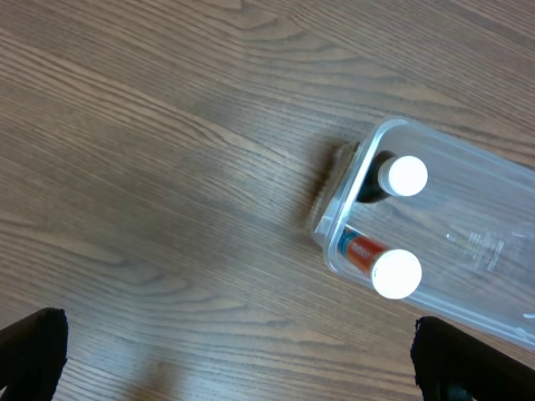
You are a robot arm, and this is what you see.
- forward fingertip travel left to the bottle at [397, 174]: 17.3 centimeters
- TCP lateral offset to the bottle at [397, 174]: right: 11.5 centimeters
- the white cap at [397, 273] L-R distance from jaws: right: 10.6 centimeters
- sensor-to-white cap at [397, 273] distance: 24.1 centimeters
